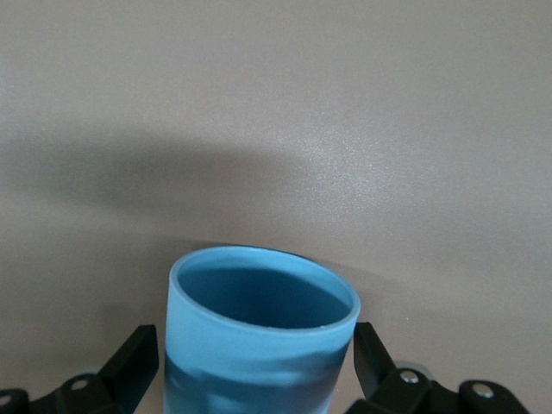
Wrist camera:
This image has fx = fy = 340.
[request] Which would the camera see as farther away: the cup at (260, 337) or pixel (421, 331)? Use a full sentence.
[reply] From the camera's viewpoint, the farther of the cup at (260, 337) and pixel (421, 331) is pixel (421, 331).
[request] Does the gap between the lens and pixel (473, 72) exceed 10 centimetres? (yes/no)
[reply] Yes
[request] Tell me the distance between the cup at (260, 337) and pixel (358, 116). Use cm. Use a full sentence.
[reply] The distance from the cup at (260, 337) to pixel (358, 116) is 11.5 centimetres.
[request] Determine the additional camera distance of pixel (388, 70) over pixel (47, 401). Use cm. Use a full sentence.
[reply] Relative to the camera, pixel (388, 70) is deeper than pixel (47, 401) by 6.3 centimetres.
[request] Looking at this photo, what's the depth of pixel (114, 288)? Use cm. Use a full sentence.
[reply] In this image, the depth of pixel (114, 288) is roughly 16.8 centimetres.
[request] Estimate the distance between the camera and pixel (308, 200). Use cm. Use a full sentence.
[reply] The depth at pixel (308, 200) is 17.0 centimetres.
